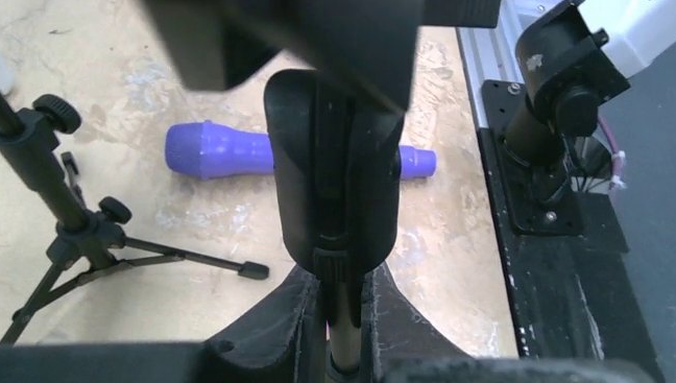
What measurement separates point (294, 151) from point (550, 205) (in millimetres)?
383

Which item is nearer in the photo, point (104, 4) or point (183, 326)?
point (183, 326)

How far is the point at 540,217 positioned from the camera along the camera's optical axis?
1.320ft

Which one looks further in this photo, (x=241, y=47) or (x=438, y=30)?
(x=438, y=30)

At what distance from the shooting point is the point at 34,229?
35.7cm

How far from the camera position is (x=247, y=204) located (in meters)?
0.391

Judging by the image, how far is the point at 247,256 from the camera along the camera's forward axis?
36.4cm

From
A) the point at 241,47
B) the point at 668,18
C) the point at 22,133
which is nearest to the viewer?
the point at 241,47

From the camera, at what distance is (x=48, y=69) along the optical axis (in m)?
0.453

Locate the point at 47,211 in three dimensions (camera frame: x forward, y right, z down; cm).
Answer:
(36.7, -22.7, 1.5)

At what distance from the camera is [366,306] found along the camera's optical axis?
97 millimetres

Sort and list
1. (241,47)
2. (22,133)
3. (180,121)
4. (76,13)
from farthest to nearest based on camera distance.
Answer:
(76,13)
(180,121)
(22,133)
(241,47)

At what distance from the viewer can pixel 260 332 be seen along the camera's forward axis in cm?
8.2

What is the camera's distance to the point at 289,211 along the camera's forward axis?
0.303 ft

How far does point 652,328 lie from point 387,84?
1.336 ft

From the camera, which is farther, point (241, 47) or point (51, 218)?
point (51, 218)

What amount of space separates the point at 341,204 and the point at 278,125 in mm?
19

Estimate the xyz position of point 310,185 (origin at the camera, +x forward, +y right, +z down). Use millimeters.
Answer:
(85, -5, -1)

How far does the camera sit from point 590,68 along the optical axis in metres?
0.320

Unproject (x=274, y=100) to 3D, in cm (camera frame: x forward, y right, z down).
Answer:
(7.9, -1.1, -1.6)

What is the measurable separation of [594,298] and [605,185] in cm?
13.4

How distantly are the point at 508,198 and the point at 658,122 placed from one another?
257mm
